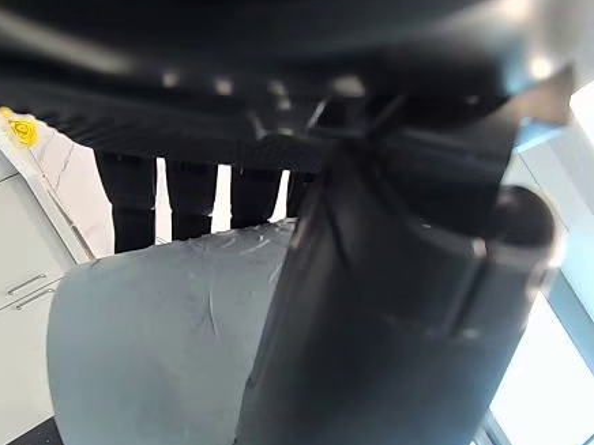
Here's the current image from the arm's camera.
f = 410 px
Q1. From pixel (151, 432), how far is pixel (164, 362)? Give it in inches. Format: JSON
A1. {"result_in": 0.6}

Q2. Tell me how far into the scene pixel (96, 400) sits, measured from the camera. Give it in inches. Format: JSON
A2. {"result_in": 3.3}

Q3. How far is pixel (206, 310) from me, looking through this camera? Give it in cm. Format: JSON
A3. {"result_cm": 8.6}

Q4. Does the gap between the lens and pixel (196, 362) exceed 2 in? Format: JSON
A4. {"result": true}

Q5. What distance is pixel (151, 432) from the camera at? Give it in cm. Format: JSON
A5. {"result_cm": 8.2}

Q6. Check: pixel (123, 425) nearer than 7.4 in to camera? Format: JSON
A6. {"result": true}

